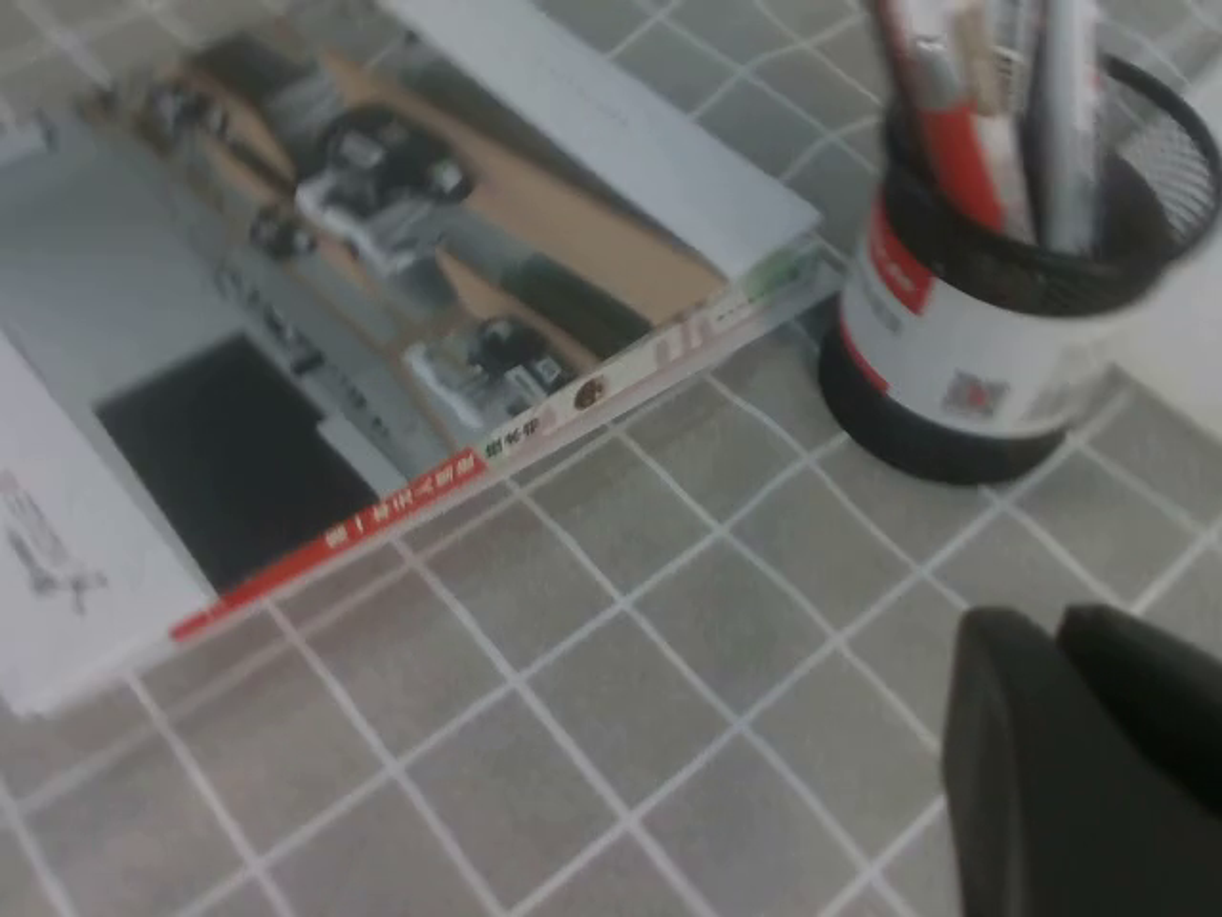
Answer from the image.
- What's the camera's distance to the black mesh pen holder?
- approx. 31.4 cm
